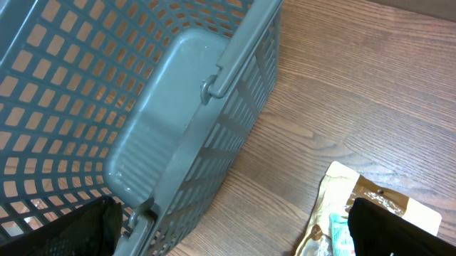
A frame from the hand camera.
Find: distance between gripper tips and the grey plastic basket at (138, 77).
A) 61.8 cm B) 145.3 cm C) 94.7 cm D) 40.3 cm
D)
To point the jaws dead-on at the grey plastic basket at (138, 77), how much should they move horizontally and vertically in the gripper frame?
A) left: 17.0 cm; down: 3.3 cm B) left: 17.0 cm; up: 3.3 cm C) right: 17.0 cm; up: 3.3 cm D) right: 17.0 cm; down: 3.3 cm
A)
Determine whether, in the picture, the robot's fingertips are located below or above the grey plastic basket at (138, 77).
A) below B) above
A)
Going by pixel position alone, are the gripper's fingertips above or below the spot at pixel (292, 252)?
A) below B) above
B)
